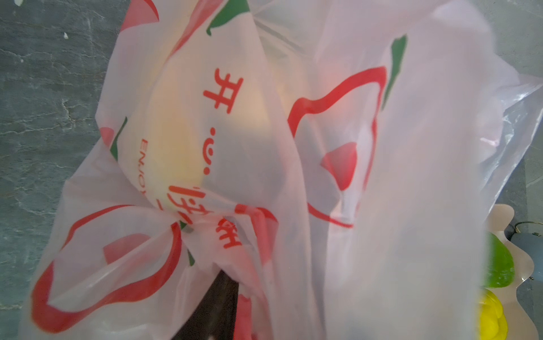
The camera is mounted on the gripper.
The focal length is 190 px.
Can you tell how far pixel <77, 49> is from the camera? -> 15.0 centimetres
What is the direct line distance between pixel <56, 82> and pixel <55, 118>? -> 2.7 centimetres
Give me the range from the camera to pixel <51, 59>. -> 14.4 centimetres
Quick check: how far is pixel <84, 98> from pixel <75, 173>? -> 5.5 centimetres
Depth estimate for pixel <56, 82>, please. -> 14.3 centimetres
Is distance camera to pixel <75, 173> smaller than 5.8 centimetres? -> No
